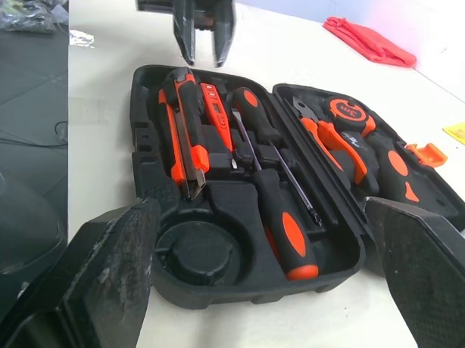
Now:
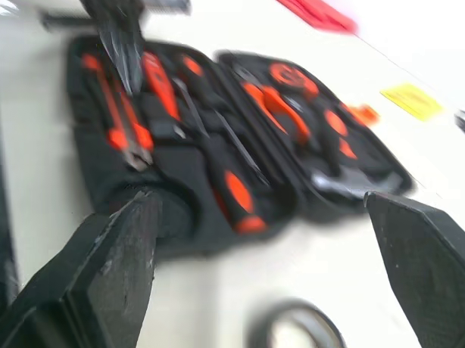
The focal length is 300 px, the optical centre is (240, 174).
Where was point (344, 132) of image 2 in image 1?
[404, 172]
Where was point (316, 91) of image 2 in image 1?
[375, 127]
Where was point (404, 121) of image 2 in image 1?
out of view
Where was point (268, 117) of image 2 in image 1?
[325, 153]
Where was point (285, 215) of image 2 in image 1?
[342, 263]
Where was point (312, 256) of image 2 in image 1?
[369, 312]
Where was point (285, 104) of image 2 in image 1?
[342, 140]
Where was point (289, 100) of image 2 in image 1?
[347, 135]
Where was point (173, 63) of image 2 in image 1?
[231, 94]
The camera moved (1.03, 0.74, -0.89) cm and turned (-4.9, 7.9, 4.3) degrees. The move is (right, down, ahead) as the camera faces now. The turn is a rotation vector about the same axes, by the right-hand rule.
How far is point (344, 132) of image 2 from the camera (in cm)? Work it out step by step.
Same point in image 1: (404, 172)
Lens distortion: small
With the camera's turn undone = (404, 172) rotated by (4.9, -7.9, -4.3) degrees = (353, 137)
Parallax in x = 353 - 344 = 9 px, too small to triangulate
Depth by eye ~ 31.8 cm
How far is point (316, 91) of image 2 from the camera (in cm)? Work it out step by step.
Same point in image 1: (375, 127)
Lens distortion: small
With the camera's turn undone = (375, 127) rotated by (4.9, -7.9, -4.3) degrees = (325, 95)
Parallax in x = 325 - 316 = 9 px, too small to triangulate
Depth by eye ~ 37.9 cm
